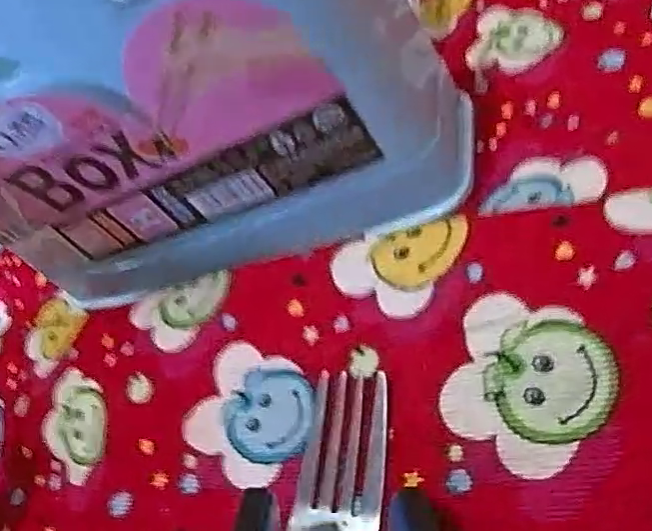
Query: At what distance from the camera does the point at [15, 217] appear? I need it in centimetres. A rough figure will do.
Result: 21 centimetres
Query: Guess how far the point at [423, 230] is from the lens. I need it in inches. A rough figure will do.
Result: 6 inches
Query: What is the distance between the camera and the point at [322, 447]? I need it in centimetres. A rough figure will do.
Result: 14 centimetres
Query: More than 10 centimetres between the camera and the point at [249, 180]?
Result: Yes
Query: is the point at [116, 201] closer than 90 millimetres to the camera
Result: No
